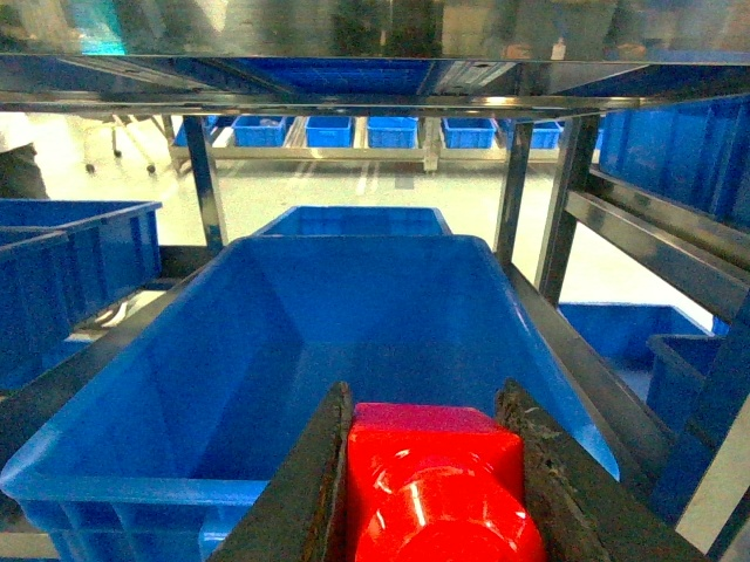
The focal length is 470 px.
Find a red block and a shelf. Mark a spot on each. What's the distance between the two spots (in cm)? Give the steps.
Red block: pixel (434, 486), depth ≈ 7.0 cm
Shelf: pixel (563, 211), depth ≈ 97.0 cm
Gap in the image plane ≈ 41.7 cm
Depth gap = 97.0 - 7.0 = 90.0 cm
Distance = √(gap in the image plane² + depth gap²) = √(41.7² + 90.0²) = 99.2 cm
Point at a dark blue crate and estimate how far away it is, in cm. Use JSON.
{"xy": [352, 340], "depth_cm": 68.9}
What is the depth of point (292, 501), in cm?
6.7
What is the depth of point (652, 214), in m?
0.727
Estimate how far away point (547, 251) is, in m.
1.004
